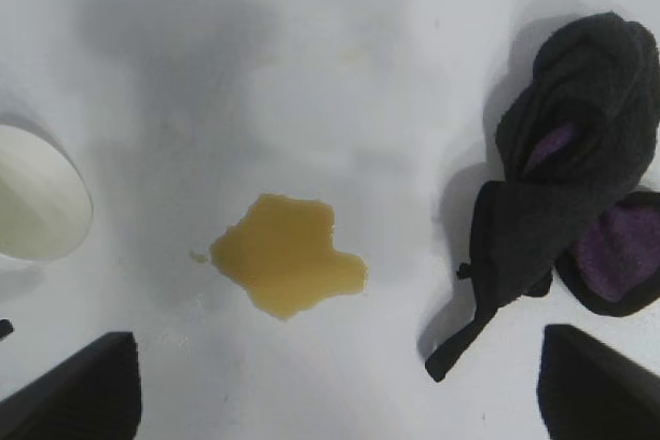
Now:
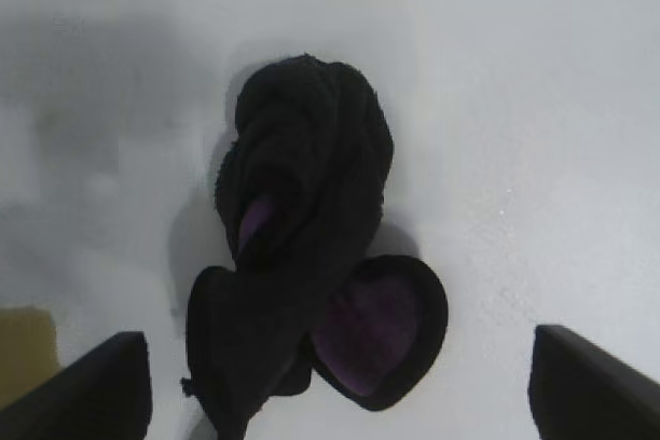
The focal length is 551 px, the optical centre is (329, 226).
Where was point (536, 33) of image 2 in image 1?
out of view
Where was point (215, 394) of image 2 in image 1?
[487, 279]
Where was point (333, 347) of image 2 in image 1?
[591, 258]
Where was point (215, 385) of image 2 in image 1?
[489, 272]
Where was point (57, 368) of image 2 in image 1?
[329, 251]
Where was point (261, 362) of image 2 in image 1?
[534, 259]
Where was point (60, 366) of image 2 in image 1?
[332, 249]
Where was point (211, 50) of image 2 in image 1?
[508, 4]
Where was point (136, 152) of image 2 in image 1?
[425, 85]
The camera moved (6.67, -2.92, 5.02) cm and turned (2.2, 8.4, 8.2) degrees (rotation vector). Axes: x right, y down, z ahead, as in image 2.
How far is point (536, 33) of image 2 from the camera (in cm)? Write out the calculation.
Match in image 1: out of view, so can't triangulate
Depth by eye ≈ 17.9 cm
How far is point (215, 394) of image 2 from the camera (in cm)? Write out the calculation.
Match in image 1: (487, 279)
Lens distortion: small
Corrected for the turn = (487, 279) rotated by (-2.2, -8.4, -8.2) degrees = (410, 282)
Parallax in x = 410 - 215 = 195 px
Pixels from centre = 410 - 329 = 81 px
Depth = (focal length * move right - pixels from centre * move ahead) / parallax = (551 * 6.67 - 81 * 5.02) / 195 = (3675.17 - 406.62) / 195 = 3268.55 / 195 = 16.8 cm
